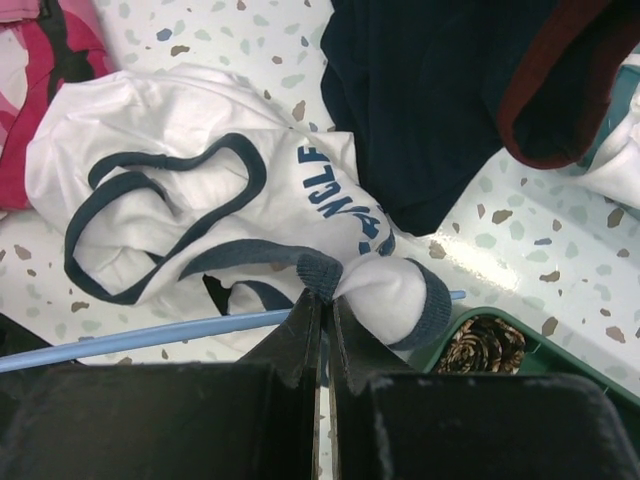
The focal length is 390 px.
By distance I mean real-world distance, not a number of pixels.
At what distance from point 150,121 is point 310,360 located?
1.023ft

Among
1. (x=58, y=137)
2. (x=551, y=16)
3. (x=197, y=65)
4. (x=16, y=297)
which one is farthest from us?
(x=16, y=297)

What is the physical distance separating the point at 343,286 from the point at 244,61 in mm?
331

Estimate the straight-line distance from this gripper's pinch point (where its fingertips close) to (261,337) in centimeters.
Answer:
25.0

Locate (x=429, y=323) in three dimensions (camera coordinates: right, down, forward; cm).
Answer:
(3.6, 2.7, 13.8)

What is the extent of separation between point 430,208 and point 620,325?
0.222 m

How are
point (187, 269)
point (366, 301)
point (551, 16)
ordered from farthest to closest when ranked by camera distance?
point (187, 269)
point (551, 16)
point (366, 301)

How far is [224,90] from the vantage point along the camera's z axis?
1.077 feet

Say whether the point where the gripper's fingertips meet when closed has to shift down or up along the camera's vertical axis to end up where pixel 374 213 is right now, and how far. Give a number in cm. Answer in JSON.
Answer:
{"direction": "up", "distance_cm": 4.2}

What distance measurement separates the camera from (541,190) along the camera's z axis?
0.369 m

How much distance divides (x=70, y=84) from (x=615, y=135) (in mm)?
423

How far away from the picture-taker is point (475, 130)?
0.289 m

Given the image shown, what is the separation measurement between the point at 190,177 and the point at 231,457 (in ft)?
1.107

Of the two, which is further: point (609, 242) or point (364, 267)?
point (609, 242)

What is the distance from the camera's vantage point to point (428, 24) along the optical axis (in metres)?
0.296

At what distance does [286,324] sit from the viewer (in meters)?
0.100

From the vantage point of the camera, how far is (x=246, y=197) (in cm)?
31.5

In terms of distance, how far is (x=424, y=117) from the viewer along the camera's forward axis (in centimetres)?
30.6

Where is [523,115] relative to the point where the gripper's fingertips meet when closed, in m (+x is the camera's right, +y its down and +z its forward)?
(0.119, -0.096, 0.085)

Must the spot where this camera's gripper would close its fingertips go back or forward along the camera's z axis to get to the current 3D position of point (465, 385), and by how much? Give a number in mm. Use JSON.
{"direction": "back", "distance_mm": 117}

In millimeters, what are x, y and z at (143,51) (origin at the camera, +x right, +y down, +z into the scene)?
(-184, -194, 388)

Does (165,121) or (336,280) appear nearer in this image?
(336,280)

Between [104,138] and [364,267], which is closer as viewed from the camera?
[364,267]

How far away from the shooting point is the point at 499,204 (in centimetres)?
37.1

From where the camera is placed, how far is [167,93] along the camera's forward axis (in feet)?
1.051

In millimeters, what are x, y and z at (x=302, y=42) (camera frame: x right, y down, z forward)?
(-25, -198, 380)

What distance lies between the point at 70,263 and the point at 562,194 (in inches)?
16.94
